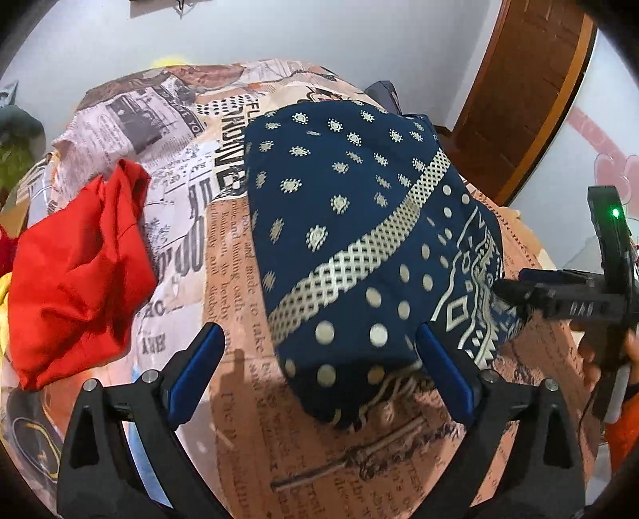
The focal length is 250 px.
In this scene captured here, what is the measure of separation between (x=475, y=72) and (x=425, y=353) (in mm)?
2211

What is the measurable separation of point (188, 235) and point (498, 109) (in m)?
2.04

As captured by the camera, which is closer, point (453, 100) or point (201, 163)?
point (201, 163)

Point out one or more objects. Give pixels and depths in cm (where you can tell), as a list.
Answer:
- bedspread [240, 419]: 11.9 cm
- red garment [76, 275]
- navy garment [352, 223]

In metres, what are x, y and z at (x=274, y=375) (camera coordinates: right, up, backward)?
(-0.029, -0.073, -0.137)

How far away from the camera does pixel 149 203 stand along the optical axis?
247 mm

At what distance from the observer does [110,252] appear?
0.510ft

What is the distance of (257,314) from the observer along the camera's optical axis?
15.9 cm

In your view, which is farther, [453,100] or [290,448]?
[453,100]

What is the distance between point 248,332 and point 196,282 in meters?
0.07

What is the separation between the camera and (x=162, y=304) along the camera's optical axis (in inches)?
6.72

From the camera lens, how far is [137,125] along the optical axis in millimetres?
286

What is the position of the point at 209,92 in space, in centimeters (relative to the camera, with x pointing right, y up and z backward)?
(-24.1, 35.5, -40.1)

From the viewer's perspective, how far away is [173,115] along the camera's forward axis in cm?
33.0

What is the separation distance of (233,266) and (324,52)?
139.1 centimetres

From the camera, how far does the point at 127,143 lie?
273 mm

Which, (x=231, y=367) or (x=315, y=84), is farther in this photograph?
(x=315, y=84)

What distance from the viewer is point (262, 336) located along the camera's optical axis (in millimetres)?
151
